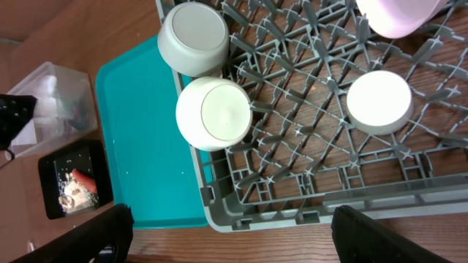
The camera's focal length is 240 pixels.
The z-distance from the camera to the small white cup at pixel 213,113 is 13 in.
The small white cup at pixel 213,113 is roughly 4 in across.
